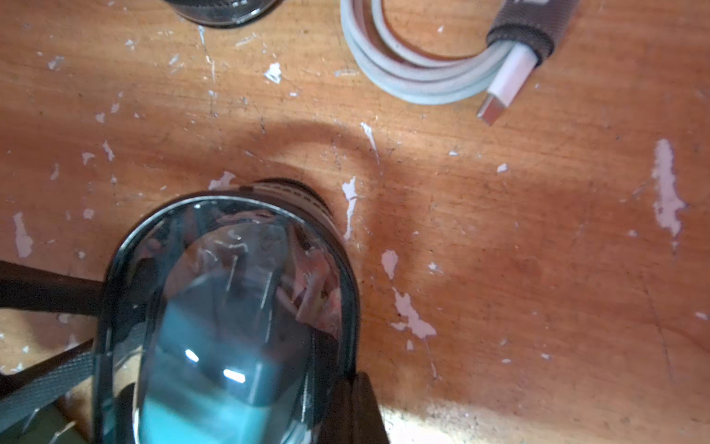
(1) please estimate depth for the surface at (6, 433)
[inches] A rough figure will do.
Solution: From where the picture was taken, the surface at (6, 433) is about 5 in away.
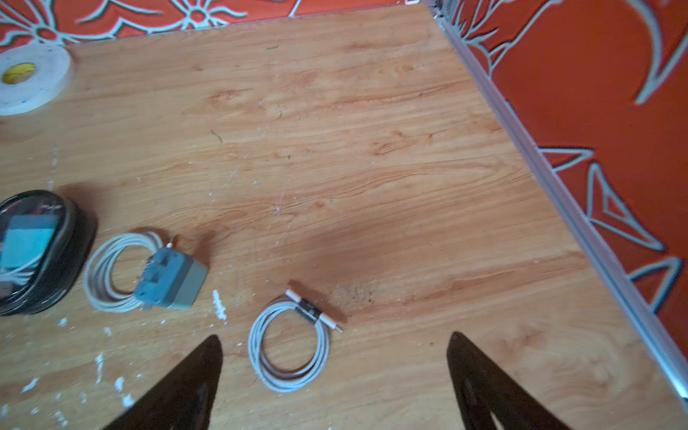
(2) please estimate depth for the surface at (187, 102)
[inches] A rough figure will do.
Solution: From where the picture was taken, the surface at (187, 102) is about 13 in away.
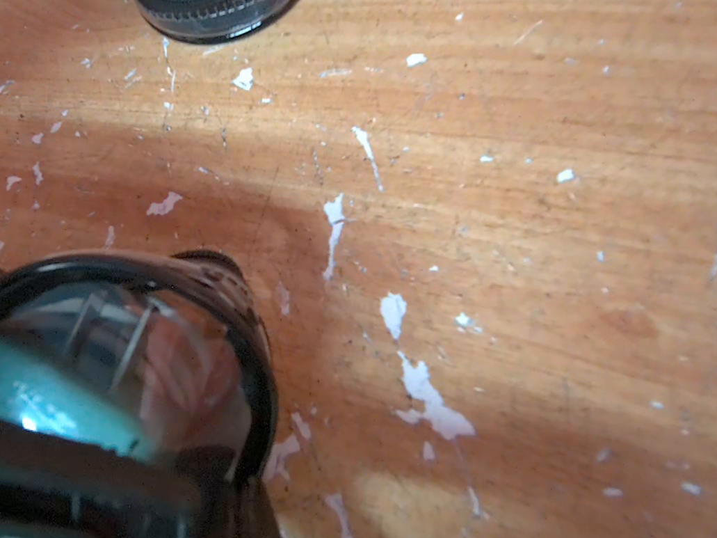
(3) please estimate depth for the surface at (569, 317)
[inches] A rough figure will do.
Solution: From where the picture was taken, the surface at (569, 317) is about 5 in away.
